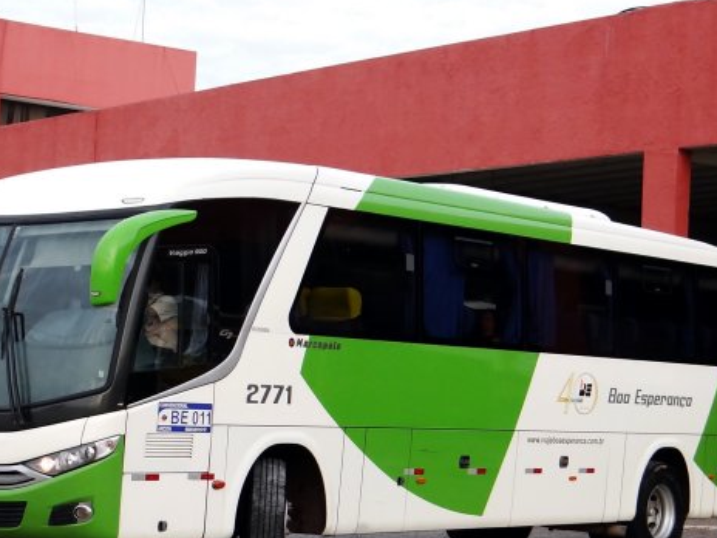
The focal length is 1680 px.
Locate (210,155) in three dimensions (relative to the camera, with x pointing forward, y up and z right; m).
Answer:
(29.47, 1.99, -2.58)

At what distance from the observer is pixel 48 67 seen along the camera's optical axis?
126ft

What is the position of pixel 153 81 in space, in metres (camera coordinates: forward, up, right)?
(41.42, 4.61, -5.03)

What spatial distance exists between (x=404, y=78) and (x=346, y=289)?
13.3 m

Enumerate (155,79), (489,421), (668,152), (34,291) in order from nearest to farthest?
(34,291)
(489,421)
(668,152)
(155,79)

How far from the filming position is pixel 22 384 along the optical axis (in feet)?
37.5

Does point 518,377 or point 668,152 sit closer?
point 518,377

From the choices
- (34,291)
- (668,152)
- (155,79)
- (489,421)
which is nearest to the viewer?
(34,291)

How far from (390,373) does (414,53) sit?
1304 centimetres

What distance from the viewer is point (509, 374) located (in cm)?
1461

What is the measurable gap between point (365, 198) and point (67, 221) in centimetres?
247

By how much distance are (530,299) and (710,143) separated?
7511 millimetres

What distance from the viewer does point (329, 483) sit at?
12.8m

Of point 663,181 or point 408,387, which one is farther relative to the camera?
point 663,181

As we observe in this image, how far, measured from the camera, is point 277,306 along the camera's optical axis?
12.3 m

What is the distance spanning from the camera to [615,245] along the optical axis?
1609 cm

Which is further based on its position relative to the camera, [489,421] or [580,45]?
[580,45]

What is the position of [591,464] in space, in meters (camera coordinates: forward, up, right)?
(15.62, -1.81, 2.16)

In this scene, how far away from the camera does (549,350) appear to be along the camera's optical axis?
1511 centimetres

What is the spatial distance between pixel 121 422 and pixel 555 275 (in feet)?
17.4

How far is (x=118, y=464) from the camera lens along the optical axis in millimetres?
11308

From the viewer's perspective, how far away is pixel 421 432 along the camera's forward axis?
538 inches

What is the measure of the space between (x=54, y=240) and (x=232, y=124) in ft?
57.0
